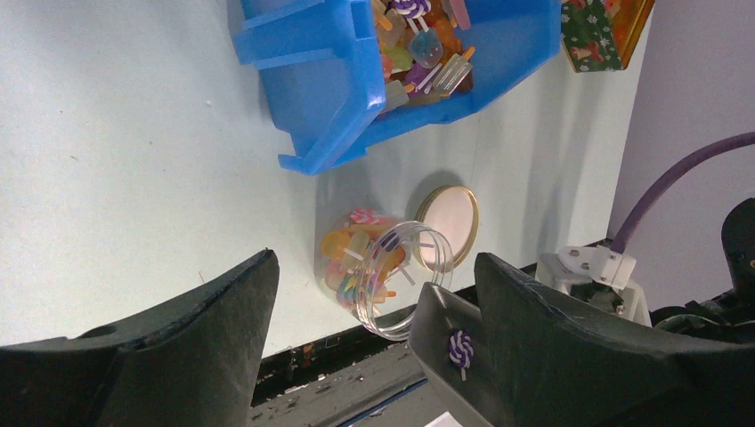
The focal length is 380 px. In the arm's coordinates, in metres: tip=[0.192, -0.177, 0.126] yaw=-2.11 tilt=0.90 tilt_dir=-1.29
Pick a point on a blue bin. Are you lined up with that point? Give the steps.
Blue bin: at (305, 40)
Spot straight below the gripper: (248, 203)
Error right in the picture ≈ -0.004 m
Error up in the picture ≈ 0.084 m
Picture right, in the arm's axes = (cos(yaw), sin(yaw)) = (cos(-2.11), sin(-2.11)) = (-0.513, -0.858)
Picture up, in the arm's axes = (-sin(yaw), cos(yaw)) = (0.858, -0.513)
Move = error right * picture right + error up * picture up = -0.004 * (-0.513, -0.858) + 0.084 * (0.858, -0.513) = (0.074, -0.040) m
New position = tip + move = (0.192, -0.177) + (0.074, -0.040) = (0.266, -0.217) m
Length of the move = sqrt(0.074^2 + (-0.040)^2) = 0.084 m
Lined up (within 0.02 m)? 0.084 >= 0.02, so no
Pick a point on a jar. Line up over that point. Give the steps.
Jar: at (384, 253)
Spot straight below the gripper: (248, 203)
Error right in the picture ≈ 0.070 m
Error up in the picture ≈ -0.037 m
Picture right, in the arm's axes = (cos(yaw), sin(yaw)) = (cos(-2.11), sin(-2.11)) = (-0.513, -0.858)
Picture up, in the arm's axes = (-sin(yaw), cos(yaw)) = (0.858, -0.513)
Move = error right * picture right + error up * picture up = 0.070 * (-0.513, -0.858) + (-0.037) * (0.858, -0.513) = (-0.068, -0.041) m
New position = tip + move = (0.192, -0.177) + (-0.068, -0.041) = (0.124, -0.218) m
Length of the move = sqrt((-0.068)^2 + (-0.041)^2) = 0.079 m
Lined up before moving (within 0.02 m)? 0.079 >= 0.02, so no
